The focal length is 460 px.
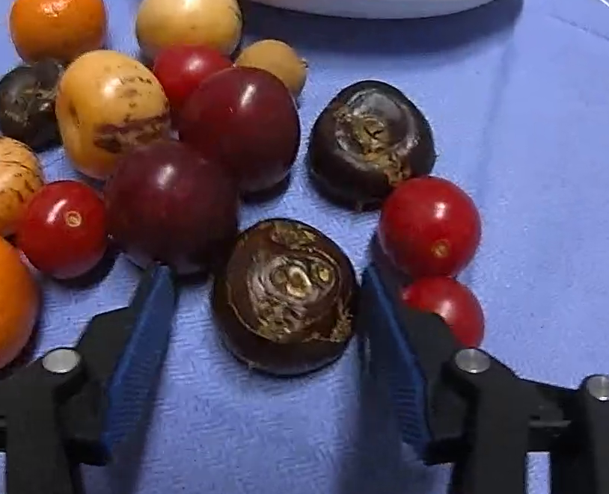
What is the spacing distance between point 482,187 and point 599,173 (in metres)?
0.062

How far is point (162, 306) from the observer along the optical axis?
0.369ft

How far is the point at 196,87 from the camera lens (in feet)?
0.502

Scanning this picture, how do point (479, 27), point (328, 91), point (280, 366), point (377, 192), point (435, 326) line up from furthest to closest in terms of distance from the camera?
point (479, 27), point (328, 91), point (377, 192), point (280, 366), point (435, 326)

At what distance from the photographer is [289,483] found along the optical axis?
0.112 meters

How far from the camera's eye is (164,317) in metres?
0.114

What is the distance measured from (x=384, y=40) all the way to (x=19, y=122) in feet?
0.548

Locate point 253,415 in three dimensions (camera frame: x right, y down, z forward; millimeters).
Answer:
(-13, 47, 121)

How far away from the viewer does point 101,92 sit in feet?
0.407

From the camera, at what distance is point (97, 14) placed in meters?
0.168

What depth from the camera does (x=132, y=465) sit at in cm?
11.1

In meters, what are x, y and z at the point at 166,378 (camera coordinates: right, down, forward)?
(-0.038, 0.039, 0.124)

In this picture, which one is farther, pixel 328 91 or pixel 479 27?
pixel 479 27

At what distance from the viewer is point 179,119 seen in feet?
0.467

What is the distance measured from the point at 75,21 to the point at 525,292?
20.4 cm

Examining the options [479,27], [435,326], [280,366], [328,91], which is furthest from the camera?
[479,27]

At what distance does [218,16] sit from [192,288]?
0.108 meters

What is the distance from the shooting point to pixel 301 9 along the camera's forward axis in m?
0.182

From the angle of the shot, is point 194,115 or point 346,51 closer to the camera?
point 194,115

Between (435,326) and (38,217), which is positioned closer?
(435,326)

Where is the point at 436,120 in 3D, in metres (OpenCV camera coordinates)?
(0.055, -0.050, 0.178)

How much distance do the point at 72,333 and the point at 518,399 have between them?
4.77 inches
